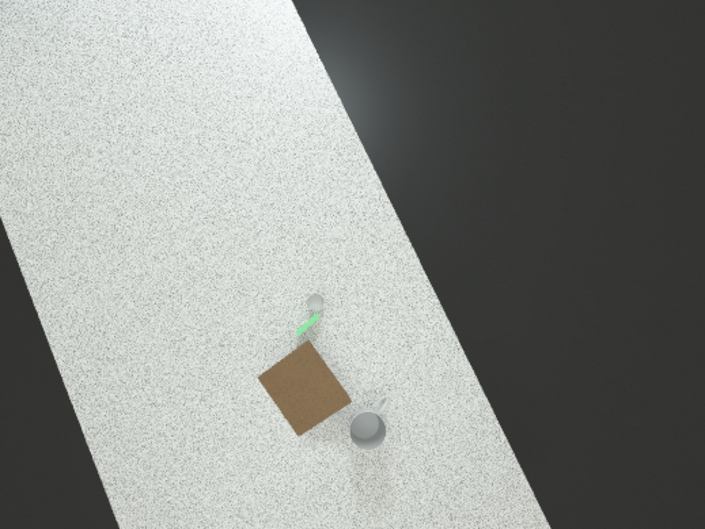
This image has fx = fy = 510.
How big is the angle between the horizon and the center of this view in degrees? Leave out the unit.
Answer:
82
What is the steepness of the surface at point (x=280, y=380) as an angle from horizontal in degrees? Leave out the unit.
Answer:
23
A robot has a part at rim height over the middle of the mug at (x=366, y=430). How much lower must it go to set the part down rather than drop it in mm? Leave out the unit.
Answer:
74
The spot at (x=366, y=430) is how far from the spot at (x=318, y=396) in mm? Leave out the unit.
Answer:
129
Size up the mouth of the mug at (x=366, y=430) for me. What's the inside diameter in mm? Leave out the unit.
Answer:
72
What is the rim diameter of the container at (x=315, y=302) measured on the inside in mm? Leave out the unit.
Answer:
35
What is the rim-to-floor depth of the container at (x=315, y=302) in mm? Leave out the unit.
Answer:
12
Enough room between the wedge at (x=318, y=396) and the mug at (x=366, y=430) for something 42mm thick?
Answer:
no
